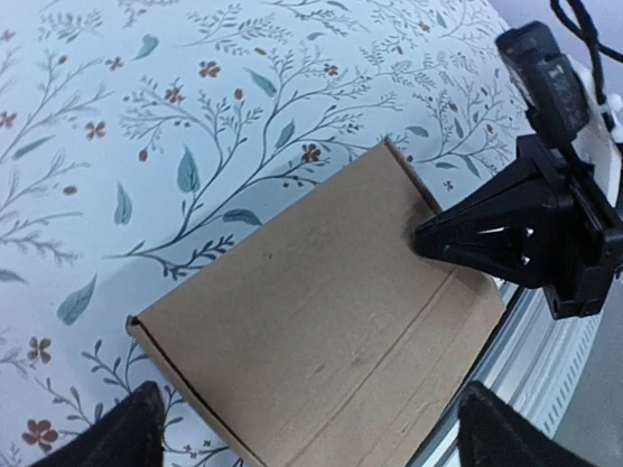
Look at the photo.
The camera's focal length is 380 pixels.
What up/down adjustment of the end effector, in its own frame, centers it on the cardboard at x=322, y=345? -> You'd move 4.2 centimetres down.
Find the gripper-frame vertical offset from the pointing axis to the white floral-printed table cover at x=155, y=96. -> Go 5.9 centimetres up.
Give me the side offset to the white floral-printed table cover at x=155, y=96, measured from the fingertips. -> 10.4 centimetres left.
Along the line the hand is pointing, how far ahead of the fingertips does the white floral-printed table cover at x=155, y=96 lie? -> 18.0 centimetres ahead.
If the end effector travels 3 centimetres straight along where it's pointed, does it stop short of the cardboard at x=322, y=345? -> yes
